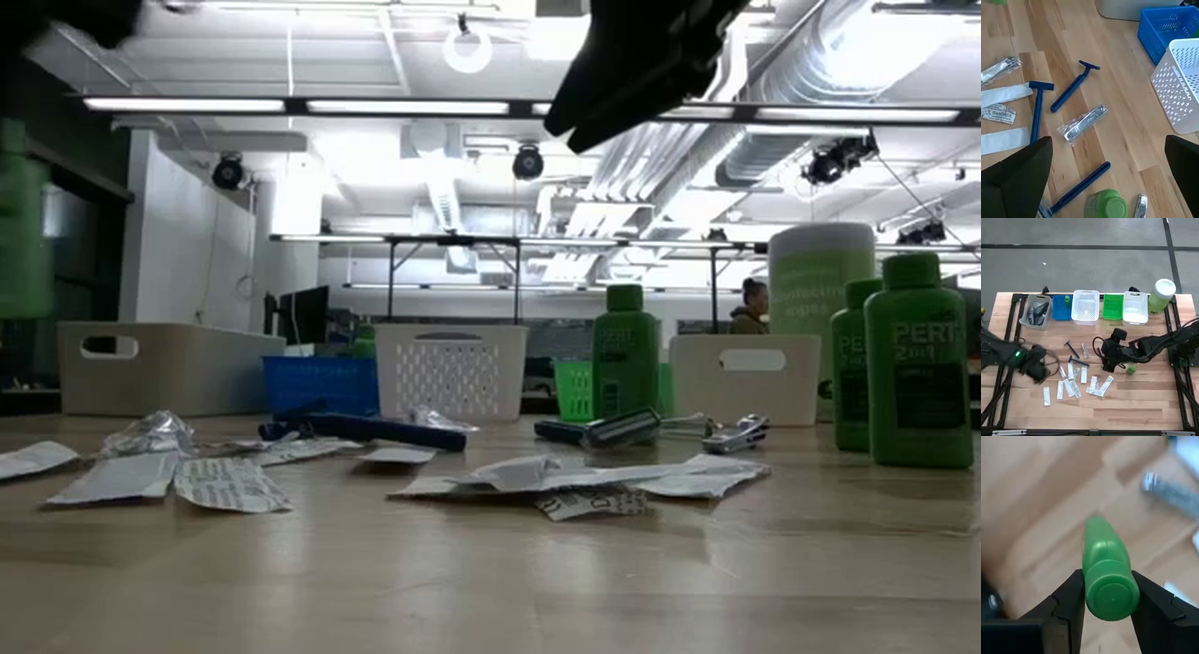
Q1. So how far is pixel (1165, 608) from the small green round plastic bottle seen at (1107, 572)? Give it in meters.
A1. About 0.025 metres

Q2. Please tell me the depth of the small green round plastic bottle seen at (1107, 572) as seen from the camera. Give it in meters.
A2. About 0.078 metres

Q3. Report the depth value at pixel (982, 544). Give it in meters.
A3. About 0.248 metres

